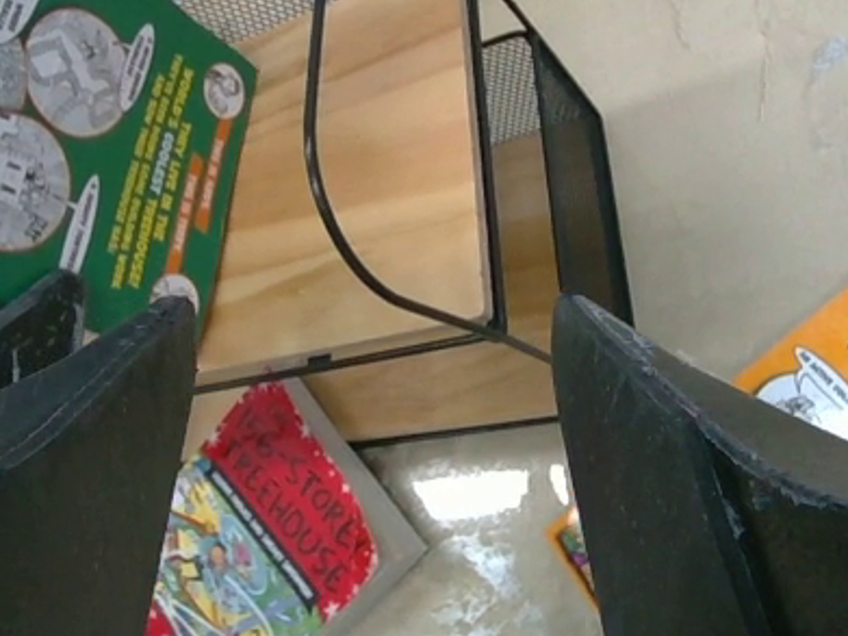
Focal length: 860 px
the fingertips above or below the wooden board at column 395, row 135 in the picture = below
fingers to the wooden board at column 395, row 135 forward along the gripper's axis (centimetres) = 14
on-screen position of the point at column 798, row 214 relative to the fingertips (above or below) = above
